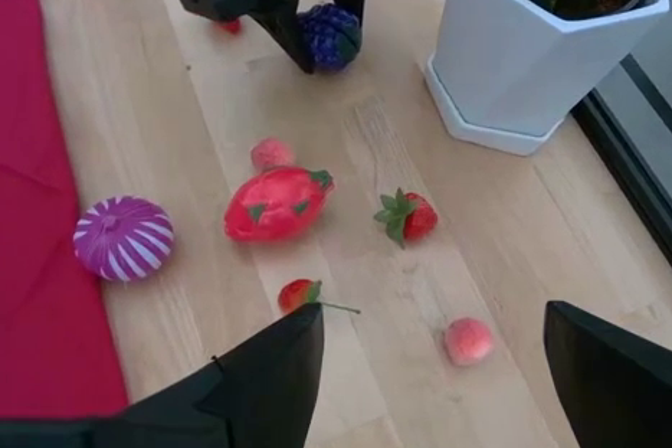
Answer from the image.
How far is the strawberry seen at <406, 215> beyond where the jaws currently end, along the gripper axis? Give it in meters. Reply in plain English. Along where the gripper points, the separation between its tips and the strawberry seen at <406, 215> is 0.214 m.
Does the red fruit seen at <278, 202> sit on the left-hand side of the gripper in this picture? yes
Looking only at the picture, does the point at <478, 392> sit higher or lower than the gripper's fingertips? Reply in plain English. In the picture, the point at <478, 392> appears lower than the gripper's fingertips.
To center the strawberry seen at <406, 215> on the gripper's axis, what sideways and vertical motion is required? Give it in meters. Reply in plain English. The alignment correction needed for the strawberry seen at <406, 215> in the gripper's frame is 0.002 m to the right and 0.041 m down.
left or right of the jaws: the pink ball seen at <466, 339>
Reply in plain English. The pink ball seen at <466, 339> is positioned to the gripper's right.
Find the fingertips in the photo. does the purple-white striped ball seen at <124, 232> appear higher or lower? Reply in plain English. The purple-white striped ball seen at <124, 232> is higher in the photo.
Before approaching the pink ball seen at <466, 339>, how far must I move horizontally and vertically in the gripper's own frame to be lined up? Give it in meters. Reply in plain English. The alignment correction needed for the pink ball seen at <466, 339> in the gripper frame is 0.040 m to the right and 0.109 m down.
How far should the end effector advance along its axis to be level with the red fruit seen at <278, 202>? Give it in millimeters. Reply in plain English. In the pointing direction, the distance still to close between the jaws and the red fruit seen at <278, 202> is 189 mm.
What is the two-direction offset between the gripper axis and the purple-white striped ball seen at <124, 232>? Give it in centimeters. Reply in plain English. To center the purple-white striped ball seen at <124, 232> on the tool axis, the gripper moves 16.8 cm to the left and 3.6 cm down.
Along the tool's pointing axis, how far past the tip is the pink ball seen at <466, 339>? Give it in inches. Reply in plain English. Measured along the approach axis, the fingertips are short of the pink ball seen at <466, 339> by 6.5 in.
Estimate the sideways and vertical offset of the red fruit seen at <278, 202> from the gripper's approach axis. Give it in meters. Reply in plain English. The sideways and vertical offset from the gripper's axis to the red fruit seen at <278, 202> is 0.080 m to the left and 0.024 m down.
